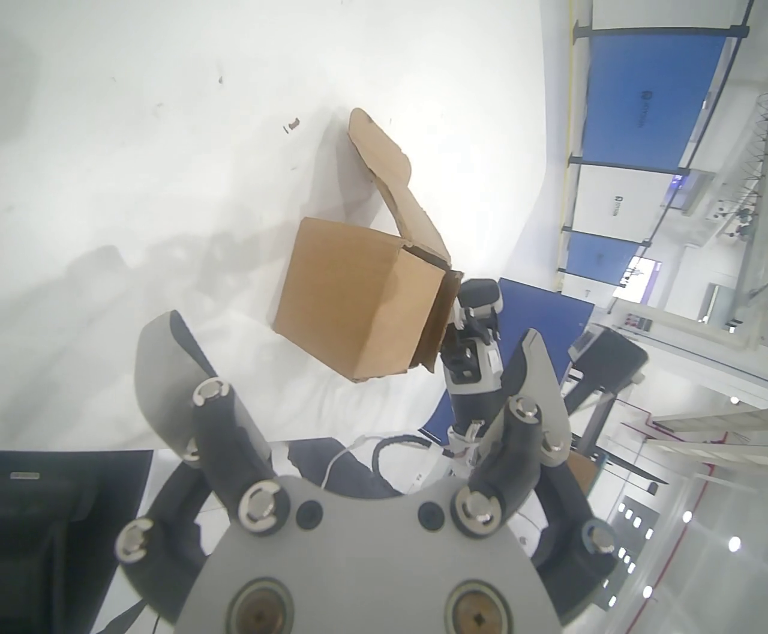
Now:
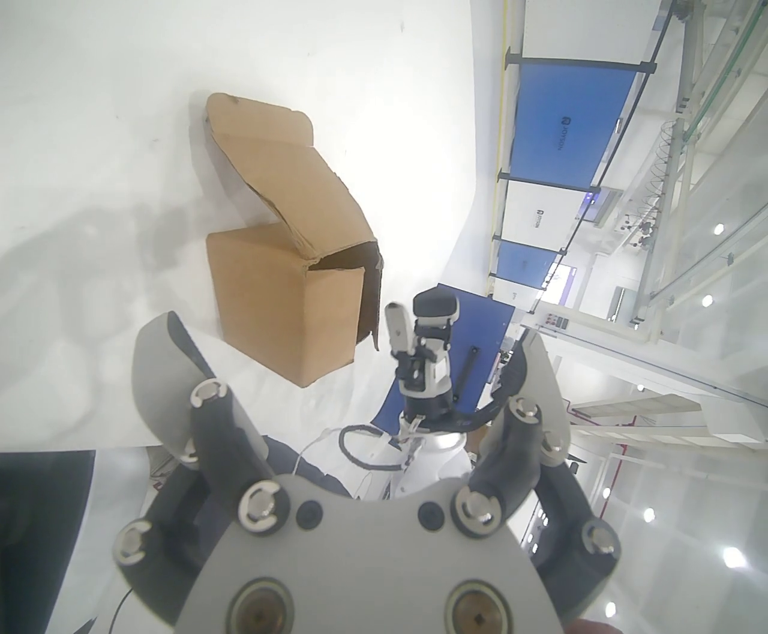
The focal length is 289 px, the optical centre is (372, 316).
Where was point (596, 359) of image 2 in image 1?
[684, 366]
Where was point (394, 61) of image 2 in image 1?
[449, 18]
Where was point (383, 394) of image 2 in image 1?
[437, 397]
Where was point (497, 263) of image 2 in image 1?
[567, 257]
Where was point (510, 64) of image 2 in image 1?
[579, 38]
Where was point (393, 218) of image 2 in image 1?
[450, 203]
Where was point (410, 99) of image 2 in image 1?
[469, 63]
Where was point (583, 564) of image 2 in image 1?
on the gripper
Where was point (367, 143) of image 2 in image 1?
[418, 114]
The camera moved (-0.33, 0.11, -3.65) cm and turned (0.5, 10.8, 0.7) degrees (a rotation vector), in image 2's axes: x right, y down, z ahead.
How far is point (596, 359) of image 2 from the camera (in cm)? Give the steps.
Match in image 1: (684, 366)
Lens distortion: too large to triangulate
Depth by eye: about 482.2 cm
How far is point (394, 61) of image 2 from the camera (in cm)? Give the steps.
Match in image 1: (449, 18)
Lens distortion: too large to triangulate
Depth by eye: about 27.2 cm
